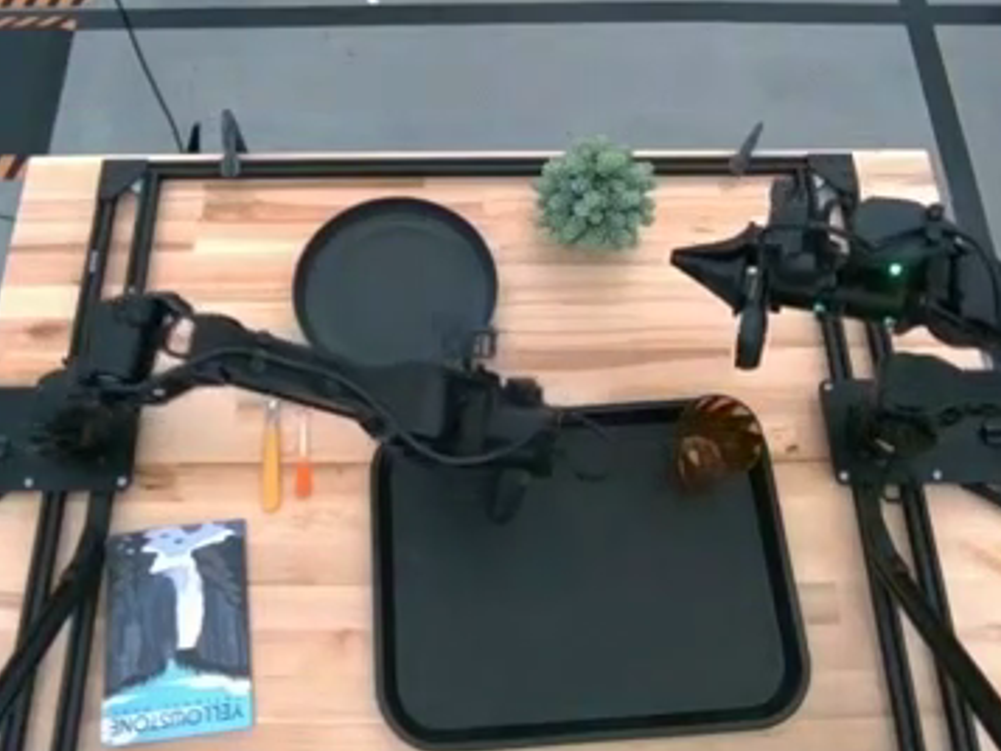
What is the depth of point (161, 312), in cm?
74.5
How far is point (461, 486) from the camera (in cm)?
92.6
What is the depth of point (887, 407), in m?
0.911
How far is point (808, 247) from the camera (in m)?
0.751
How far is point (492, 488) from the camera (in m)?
0.925
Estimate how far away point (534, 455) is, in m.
0.786
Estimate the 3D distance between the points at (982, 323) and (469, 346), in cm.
45.7
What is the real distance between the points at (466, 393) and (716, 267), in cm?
25.5
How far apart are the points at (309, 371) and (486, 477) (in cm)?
27.8
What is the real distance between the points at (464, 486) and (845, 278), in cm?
42.2
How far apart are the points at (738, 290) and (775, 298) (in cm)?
3.9
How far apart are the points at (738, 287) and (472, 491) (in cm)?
34.3
